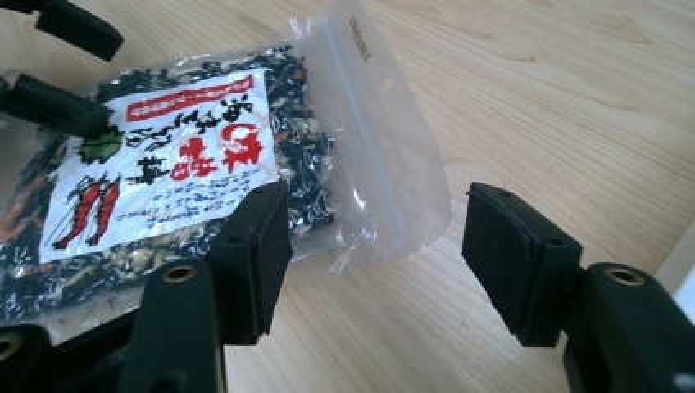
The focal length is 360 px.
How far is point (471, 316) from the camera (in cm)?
15.5
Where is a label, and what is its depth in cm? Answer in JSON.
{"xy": [159, 177], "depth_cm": 18.2}
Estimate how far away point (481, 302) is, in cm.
15.7
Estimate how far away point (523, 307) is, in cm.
7.7
